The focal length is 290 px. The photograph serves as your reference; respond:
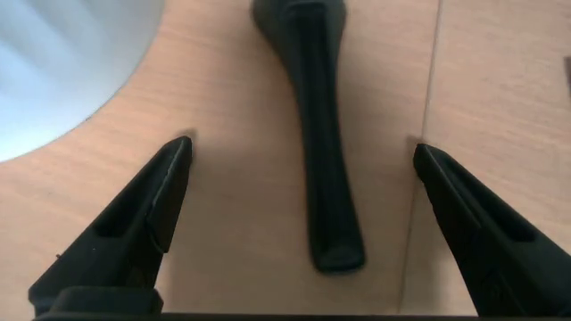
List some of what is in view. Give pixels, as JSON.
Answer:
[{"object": "black utensil", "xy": [321, 134]}]

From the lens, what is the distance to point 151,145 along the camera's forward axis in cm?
14.4

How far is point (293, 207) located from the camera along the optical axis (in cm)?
13.7

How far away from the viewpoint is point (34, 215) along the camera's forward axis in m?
0.142
